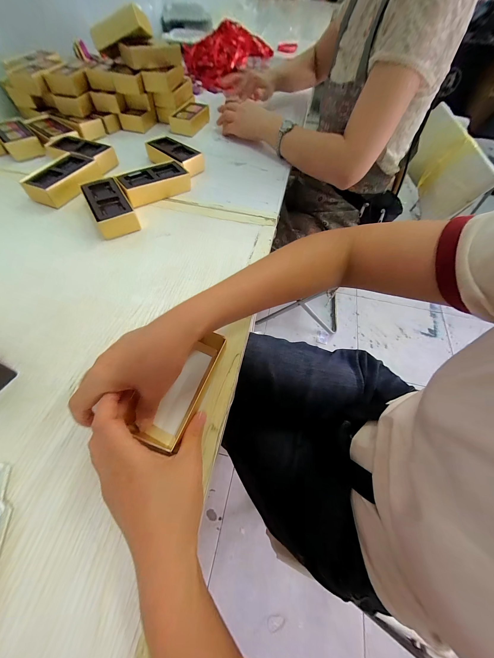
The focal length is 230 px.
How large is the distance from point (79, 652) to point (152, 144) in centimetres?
66.8

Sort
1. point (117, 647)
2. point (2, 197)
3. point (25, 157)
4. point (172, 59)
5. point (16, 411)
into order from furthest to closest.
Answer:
point (172, 59) → point (25, 157) → point (2, 197) → point (16, 411) → point (117, 647)

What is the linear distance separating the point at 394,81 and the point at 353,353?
0.471 meters

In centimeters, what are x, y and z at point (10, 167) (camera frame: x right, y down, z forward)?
(-45.6, -31.2, 44.6)

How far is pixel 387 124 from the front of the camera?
0.409 meters

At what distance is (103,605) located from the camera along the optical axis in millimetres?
167

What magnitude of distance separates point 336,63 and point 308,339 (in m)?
0.897

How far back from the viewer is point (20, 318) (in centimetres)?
27.4

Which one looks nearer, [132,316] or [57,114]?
[132,316]

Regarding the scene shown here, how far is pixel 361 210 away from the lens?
657 millimetres

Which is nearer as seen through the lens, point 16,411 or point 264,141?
point 16,411

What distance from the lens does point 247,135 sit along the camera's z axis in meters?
0.531

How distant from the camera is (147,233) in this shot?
37.0cm

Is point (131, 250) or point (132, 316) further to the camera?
point (131, 250)

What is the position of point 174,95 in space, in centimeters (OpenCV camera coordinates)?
(-16.7, -53.9, 53.3)

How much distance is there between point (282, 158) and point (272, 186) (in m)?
0.103

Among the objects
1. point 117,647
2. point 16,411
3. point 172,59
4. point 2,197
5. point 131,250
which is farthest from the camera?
point 172,59

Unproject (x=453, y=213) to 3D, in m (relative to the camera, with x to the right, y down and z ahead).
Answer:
(0.480, -0.268, 0.536)

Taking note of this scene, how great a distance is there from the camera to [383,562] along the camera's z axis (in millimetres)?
286

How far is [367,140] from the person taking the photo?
0.421 m

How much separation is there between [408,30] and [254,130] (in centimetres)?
28.2

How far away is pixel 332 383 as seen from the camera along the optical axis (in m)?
0.394

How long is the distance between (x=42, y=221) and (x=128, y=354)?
1.191 ft
